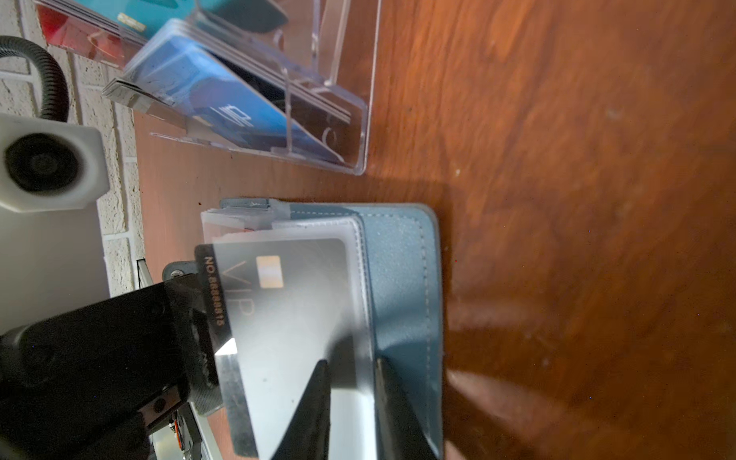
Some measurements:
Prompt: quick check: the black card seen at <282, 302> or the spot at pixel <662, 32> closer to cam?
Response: the spot at pixel <662, 32>

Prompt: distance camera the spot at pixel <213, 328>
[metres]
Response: about 0.120 metres

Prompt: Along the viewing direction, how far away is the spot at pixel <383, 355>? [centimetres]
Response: about 9.0 centimetres

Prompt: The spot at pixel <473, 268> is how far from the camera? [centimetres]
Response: about 7.6 centimetres

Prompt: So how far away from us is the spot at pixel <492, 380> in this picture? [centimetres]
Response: about 7.6 centimetres

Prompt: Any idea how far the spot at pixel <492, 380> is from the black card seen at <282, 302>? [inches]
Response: about 2.8 inches

